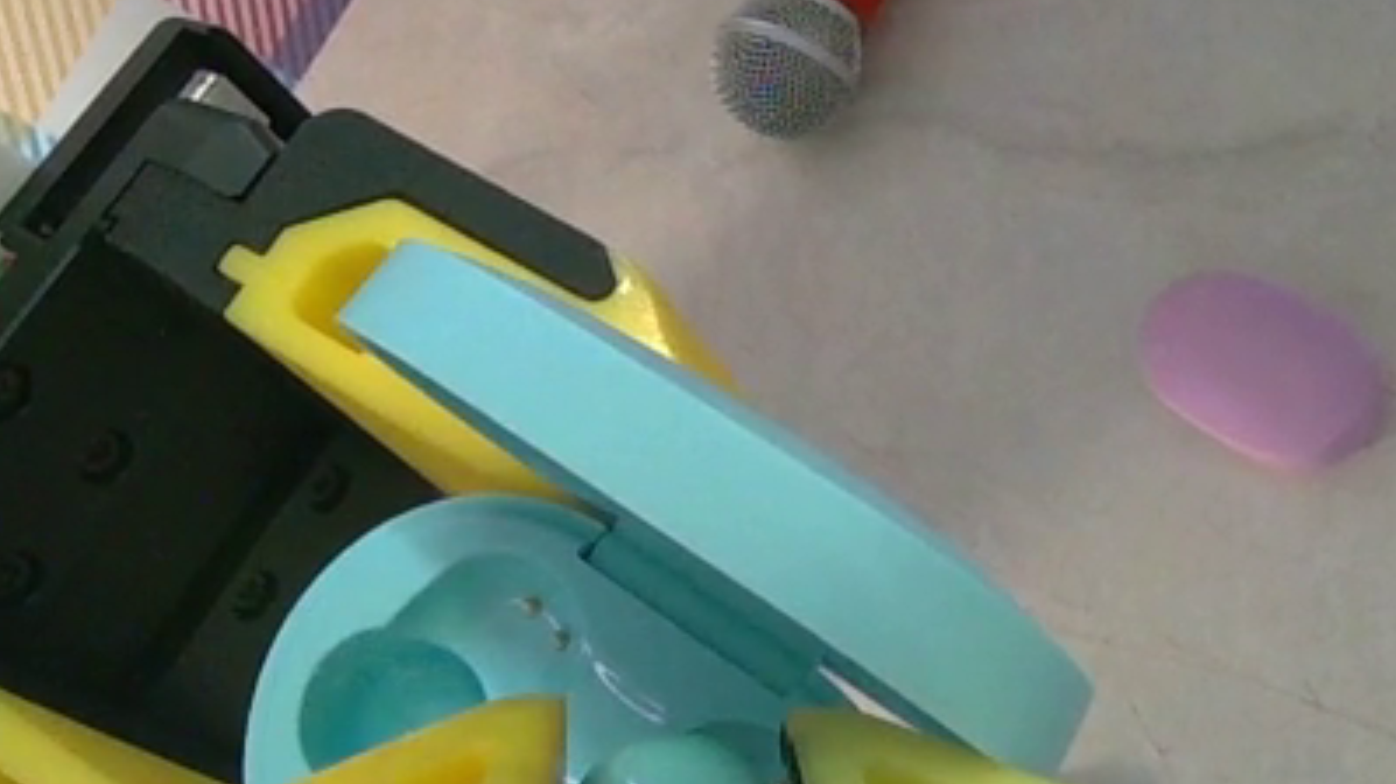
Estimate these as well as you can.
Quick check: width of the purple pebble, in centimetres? 4.2 centimetres
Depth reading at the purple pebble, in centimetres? 34.3 centimetres
